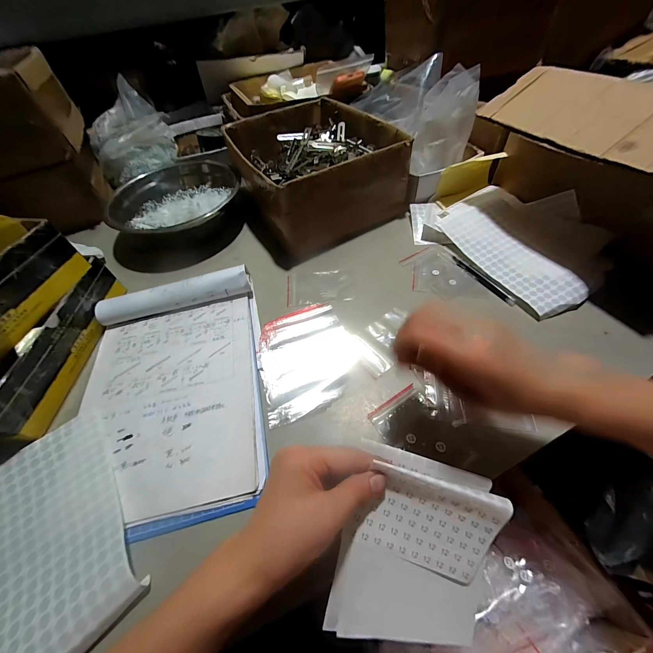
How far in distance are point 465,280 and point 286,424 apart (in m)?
0.332

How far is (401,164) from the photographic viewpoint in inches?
18.49

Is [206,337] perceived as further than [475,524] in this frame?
Yes

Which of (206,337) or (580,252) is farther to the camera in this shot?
(580,252)

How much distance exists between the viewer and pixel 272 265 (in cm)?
47.9

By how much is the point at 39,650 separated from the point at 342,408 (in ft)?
0.974

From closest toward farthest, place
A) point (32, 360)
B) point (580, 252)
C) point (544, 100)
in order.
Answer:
point (32, 360)
point (544, 100)
point (580, 252)

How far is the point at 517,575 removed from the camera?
0.973 ft

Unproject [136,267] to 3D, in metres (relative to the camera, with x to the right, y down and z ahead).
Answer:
(-0.334, -0.104, 0.494)

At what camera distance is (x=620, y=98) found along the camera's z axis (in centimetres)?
33.6

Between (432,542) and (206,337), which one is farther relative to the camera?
(206,337)

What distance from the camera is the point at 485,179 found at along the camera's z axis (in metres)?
0.548

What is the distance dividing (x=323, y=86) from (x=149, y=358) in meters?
0.717

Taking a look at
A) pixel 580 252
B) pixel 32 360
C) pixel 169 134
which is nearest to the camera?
pixel 32 360

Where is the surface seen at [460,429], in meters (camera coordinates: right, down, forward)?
(0.142, 0.109, 0.298)

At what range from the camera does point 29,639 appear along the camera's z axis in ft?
0.696

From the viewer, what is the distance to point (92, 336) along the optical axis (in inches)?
15.50

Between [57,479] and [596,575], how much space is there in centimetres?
56.2

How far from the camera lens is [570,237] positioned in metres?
0.441

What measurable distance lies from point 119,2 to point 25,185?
40.2 cm

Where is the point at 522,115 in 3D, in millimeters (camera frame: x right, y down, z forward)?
(266, -287, 381)

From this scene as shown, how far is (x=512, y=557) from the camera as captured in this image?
1.008 ft

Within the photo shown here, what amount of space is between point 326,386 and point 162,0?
0.847 meters
